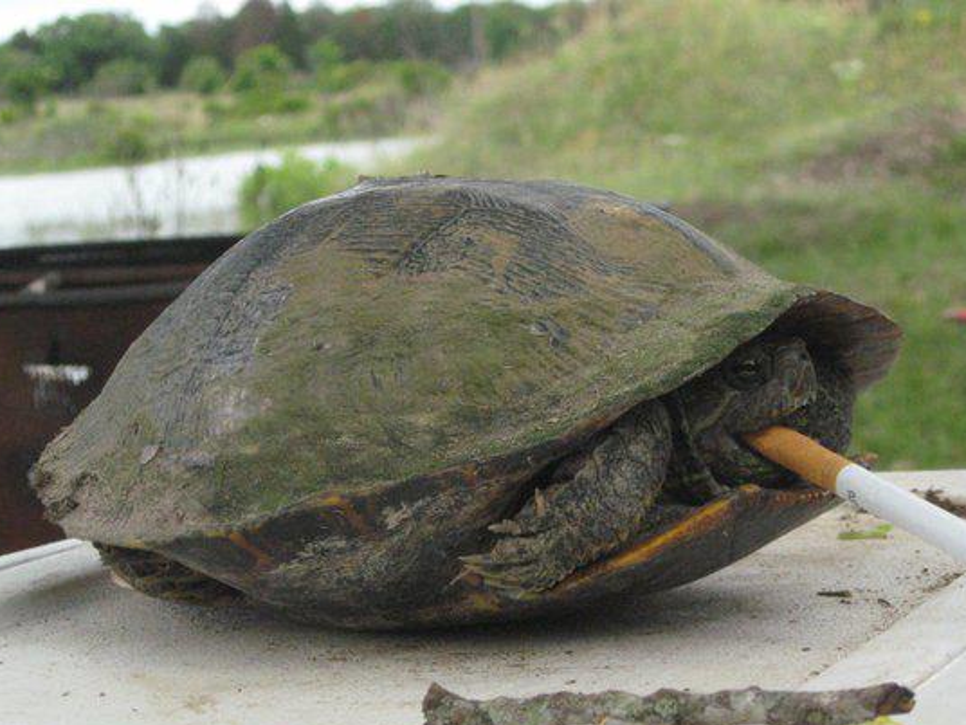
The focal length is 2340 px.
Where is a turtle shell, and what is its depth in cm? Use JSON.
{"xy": [408, 372], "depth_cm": 59.5}
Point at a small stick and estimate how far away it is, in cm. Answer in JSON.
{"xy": [655, 713], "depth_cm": 51.3}
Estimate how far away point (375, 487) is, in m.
0.58
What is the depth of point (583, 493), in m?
0.59
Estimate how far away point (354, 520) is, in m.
0.58
